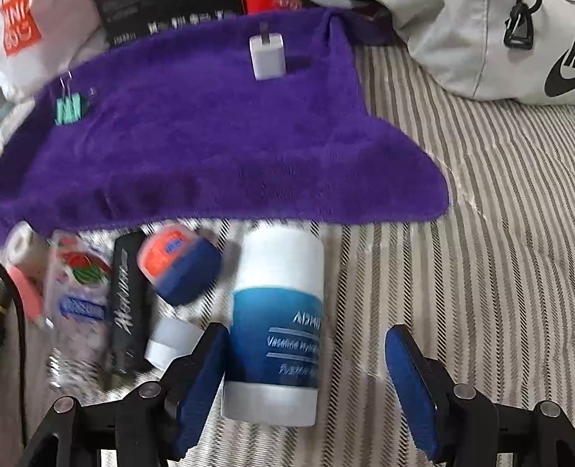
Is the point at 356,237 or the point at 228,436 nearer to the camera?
the point at 228,436

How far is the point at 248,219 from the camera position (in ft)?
0.534

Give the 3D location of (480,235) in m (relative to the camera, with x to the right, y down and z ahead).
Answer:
(0.105, 0.000, 0.145)

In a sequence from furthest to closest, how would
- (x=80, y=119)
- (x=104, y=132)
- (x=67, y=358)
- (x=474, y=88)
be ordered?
(x=80, y=119)
(x=104, y=132)
(x=474, y=88)
(x=67, y=358)

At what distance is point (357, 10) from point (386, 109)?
161mm

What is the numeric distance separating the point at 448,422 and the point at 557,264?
0.141 m

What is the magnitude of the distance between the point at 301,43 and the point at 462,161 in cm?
18.0

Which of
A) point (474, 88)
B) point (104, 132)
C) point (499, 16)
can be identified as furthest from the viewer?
point (104, 132)

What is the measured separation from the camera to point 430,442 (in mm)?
59

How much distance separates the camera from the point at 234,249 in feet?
0.516

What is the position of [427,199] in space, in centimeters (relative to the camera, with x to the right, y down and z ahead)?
(7.3, -1.9, 15.1)

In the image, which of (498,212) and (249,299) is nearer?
(249,299)

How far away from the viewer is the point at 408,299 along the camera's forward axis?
13.3 cm

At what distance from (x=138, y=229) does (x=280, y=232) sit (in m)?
0.099

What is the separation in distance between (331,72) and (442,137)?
0.096 metres

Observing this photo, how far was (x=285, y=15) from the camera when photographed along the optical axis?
0.238m

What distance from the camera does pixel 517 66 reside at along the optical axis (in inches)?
6.20

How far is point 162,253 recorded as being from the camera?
14.0cm

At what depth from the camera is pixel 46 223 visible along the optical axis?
165 millimetres

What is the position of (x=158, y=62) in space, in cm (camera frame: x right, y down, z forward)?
(-13.5, -17.7, 26.6)

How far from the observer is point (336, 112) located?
0.585 ft

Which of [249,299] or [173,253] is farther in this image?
[173,253]

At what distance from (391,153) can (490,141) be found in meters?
0.110
